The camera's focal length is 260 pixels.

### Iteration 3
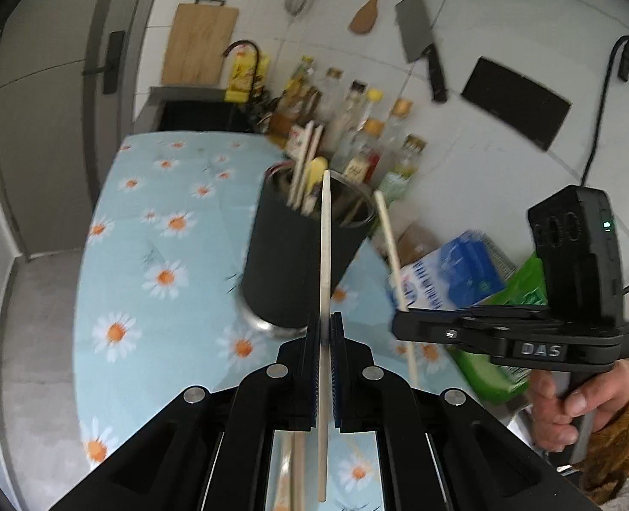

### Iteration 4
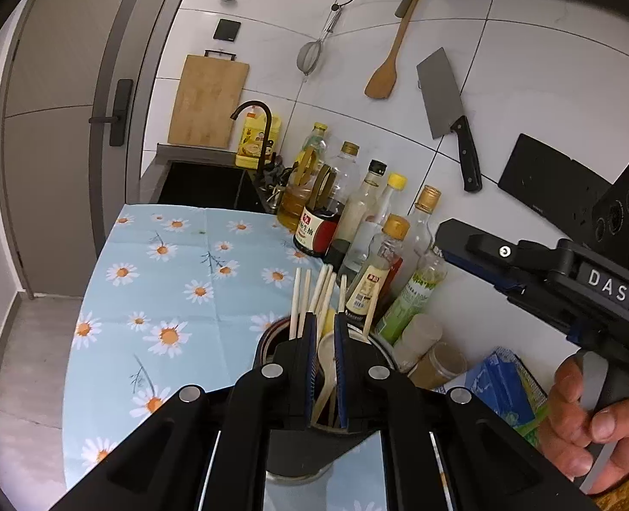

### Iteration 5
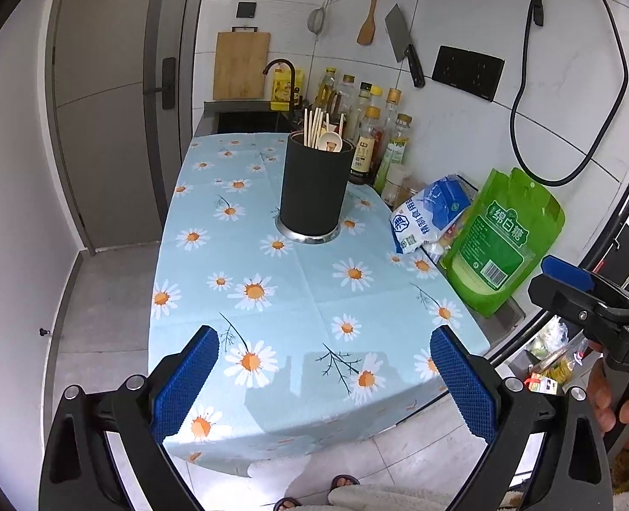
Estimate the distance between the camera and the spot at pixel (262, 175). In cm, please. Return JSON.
{"value_cm": 61.6}
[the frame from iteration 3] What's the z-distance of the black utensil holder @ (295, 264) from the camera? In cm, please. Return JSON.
{"value_cm": 22.4}
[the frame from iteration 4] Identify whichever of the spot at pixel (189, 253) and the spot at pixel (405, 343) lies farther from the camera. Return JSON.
{"value": "spot at pixel (189, 253)"}
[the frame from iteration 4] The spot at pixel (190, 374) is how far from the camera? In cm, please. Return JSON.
{"value_cm": 27.7}
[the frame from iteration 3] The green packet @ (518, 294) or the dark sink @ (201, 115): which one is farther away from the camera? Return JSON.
{"value": "dark sink"}
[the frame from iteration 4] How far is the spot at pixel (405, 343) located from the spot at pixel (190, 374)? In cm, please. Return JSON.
{"value_cm": 29.8}
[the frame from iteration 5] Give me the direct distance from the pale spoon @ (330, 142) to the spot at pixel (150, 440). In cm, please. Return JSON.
{"value_cm": 44.7}
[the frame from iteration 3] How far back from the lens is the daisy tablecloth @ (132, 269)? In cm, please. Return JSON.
{"value_cm": 28.3}
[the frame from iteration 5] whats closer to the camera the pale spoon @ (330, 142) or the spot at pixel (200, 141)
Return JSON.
{"value": "pale spoon @ (330, 142)"}
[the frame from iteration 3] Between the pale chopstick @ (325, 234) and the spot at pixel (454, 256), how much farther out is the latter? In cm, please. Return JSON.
{"value_cm": 20.9}
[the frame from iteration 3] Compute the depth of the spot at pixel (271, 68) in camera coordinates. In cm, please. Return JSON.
{"value_cm": 94.0}
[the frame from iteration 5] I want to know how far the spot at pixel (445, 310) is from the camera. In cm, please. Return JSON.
{"value_cm": 37.4}
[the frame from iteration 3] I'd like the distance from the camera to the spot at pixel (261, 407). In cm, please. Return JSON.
{"value_cm": 6.4}
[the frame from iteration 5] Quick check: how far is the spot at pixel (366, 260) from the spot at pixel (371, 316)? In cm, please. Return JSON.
{"value_cm": 11.4}
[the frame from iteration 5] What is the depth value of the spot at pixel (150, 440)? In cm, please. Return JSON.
{"value_cm": 4.5}
